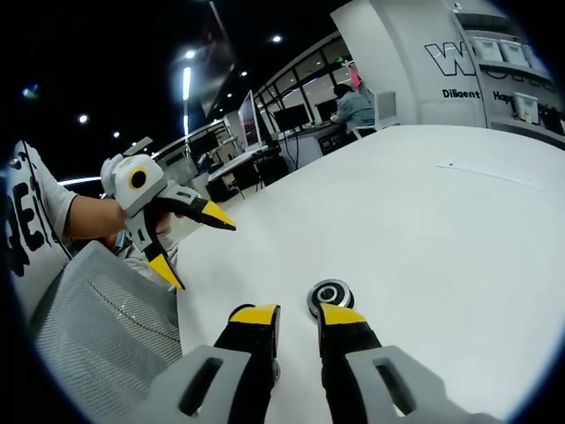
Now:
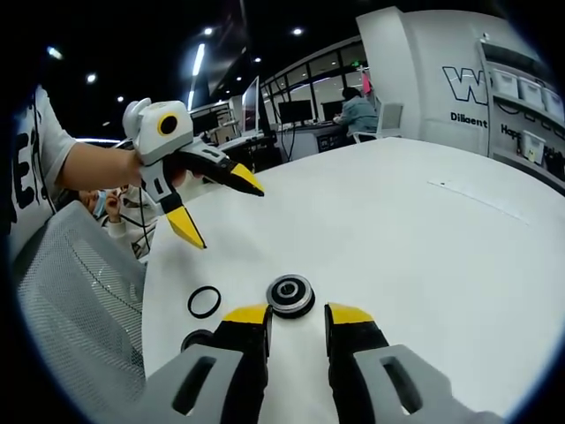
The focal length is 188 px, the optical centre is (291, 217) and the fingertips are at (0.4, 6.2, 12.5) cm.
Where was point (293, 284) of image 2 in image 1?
[332, 289]
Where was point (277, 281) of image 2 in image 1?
[316, 287]
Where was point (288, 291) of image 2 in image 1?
[328, 295]
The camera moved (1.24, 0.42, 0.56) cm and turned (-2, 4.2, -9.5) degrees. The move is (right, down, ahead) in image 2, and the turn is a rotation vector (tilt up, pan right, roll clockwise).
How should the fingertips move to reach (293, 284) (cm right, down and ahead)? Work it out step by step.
In image 1: (332, 289)
Lens distortion: too large to triangulate
Depth by eye ≈ 16.1 cm
Right of the camera ≈ 0.2 cm
Down from the camera ≈ 6.1 cm
From the fingertips = (right, down, depth) - fingertips = (0.2, 6.1, 16.1) - (0.4, 6.2, 12.5) = (-0.2, -0.1, 3.6) cm
Between the fingers? no
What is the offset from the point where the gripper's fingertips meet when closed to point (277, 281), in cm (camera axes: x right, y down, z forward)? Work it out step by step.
In image 1: (316, 287)
Lens distortion: small
Corrected for the turn = (316, 287) rotated by (2, -4.2, 9.5) degrees = (291, 281)
Disparity in x = 291 - 277 = 14 px
Pixels from centre = 291 - 291 = 0 px
Depth = (focal length · move right - pixels from centre · move ahead) / disparity = (188 · 1.24 - 0 · 0.56) / 14 = (233.12 - 0) / 14 = 233.12 / 14 = 16.7 cm
Right of the camera ≈ -1.3 cm
Down from the camera ≈ 5.9 cm
From the fingertips = (right, down, depth) - fingertips = (-1.3, 5.9, 16.7) - (0.4, 6.2, 12.5) = (-1.7, -0.3, 4.2) cm
Between the fingers? no
